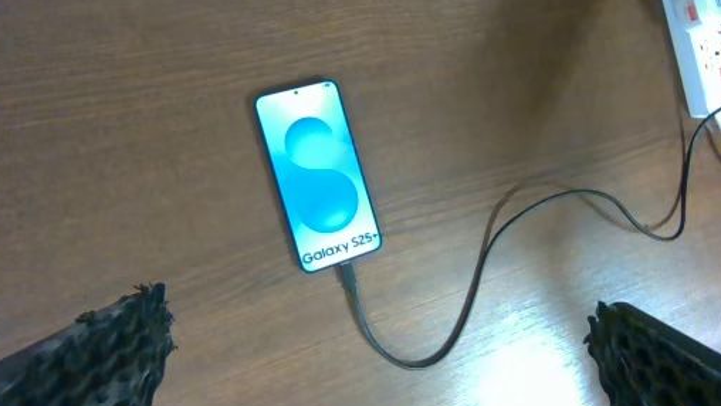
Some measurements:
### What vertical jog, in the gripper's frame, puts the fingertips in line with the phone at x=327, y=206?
down by 142 mm

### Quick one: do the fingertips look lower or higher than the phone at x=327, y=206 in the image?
lower

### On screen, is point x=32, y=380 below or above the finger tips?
below

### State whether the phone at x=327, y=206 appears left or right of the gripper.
left

